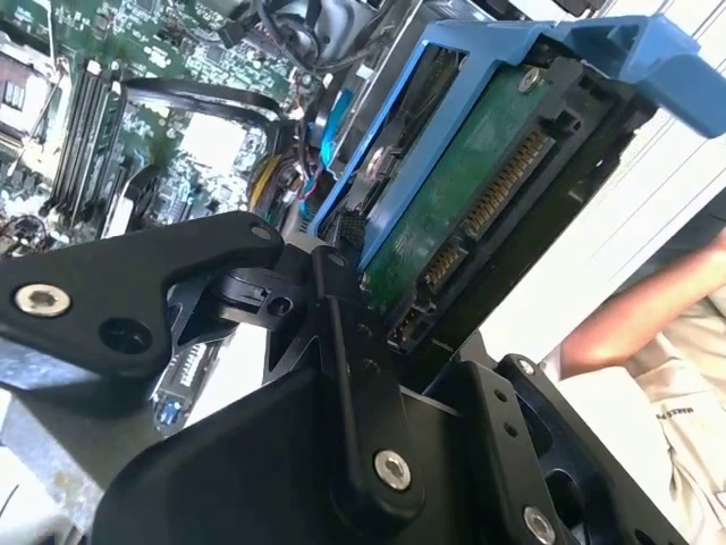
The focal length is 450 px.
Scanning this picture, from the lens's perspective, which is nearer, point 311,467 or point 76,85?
point 311,467

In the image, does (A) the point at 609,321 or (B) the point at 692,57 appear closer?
(B) the point at 692,57

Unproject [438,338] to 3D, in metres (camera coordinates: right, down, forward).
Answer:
(0.019, 0.016, 0.109)

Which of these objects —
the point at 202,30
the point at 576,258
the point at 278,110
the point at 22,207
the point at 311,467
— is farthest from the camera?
the point at 576,258

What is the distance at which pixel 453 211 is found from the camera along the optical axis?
0.345ft

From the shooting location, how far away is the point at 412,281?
10.9 cm

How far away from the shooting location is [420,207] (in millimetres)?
121

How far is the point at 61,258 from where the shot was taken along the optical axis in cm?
7.1

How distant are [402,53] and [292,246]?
0.170m

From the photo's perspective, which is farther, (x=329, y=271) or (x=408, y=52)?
(x=408, y=52)

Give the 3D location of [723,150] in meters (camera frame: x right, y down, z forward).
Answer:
(0.338, -0.113, 0.415)

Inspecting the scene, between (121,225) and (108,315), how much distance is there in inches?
12.85

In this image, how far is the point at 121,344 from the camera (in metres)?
0.068

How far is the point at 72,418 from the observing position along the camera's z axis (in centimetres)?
6.1

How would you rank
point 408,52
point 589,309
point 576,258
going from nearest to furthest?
point 408,52 < point 576,258 < point 589,309

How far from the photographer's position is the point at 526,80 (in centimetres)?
9.8

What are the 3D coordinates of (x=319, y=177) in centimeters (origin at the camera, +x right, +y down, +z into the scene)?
(-3.0, -6.7, 32.1)

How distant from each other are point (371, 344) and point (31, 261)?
5.8cm

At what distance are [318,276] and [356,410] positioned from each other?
1.61 inches

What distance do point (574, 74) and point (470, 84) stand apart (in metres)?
0.036

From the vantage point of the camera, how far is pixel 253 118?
0.209 meters

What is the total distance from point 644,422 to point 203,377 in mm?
569

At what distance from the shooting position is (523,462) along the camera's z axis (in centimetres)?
7.9
